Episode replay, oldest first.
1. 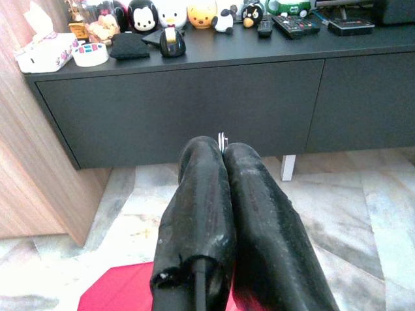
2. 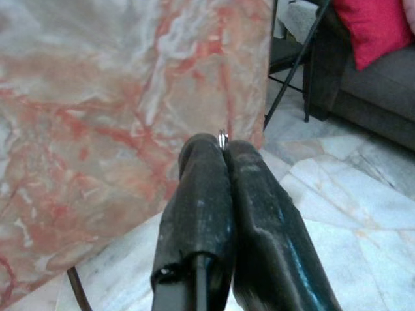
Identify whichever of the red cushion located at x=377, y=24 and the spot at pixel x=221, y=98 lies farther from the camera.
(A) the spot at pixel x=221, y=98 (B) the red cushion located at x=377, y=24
B
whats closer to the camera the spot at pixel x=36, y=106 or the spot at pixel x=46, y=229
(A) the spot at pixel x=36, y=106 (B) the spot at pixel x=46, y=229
A
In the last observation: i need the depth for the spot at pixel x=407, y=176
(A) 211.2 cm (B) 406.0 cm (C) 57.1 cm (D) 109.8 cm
D
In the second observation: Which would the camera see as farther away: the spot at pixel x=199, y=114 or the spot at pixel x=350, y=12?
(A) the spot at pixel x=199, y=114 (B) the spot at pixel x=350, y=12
B
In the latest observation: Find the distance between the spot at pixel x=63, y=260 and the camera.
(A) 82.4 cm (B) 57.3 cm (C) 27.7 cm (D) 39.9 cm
B
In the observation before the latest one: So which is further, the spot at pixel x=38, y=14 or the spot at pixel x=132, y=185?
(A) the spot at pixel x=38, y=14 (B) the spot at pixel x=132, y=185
B
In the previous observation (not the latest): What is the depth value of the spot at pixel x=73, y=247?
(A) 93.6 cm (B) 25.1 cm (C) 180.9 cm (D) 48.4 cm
A
